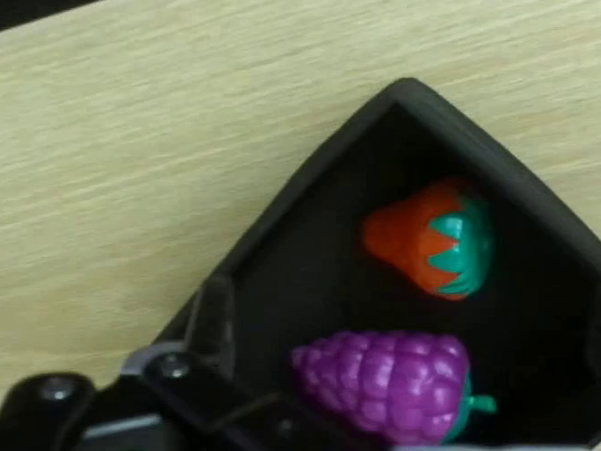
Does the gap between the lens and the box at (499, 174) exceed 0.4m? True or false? false
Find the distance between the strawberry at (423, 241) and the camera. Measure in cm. 24.7cm
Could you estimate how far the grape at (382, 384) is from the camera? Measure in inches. 10.3in
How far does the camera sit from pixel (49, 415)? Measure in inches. 3.9in
